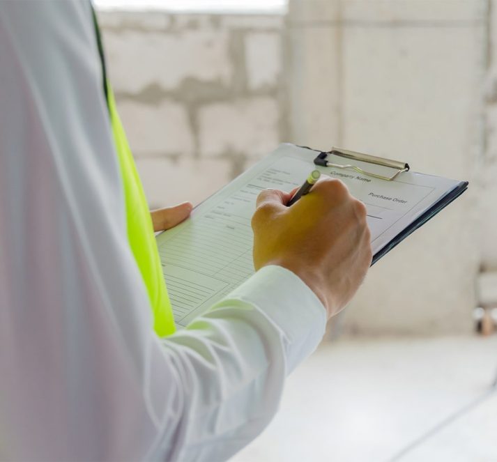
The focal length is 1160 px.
What's the z-distance of the metal clip from the camera, in centimeters?
135 cm
Determine the distance from pixel (29, 305) to the shirt cuff at pixel (286, 310). Answer in centimeters.
23 cm
Is the camera closer to the shirt cuff than to the pen at pixel (305, 187)? Write 1 for yes and 0 for no.
1
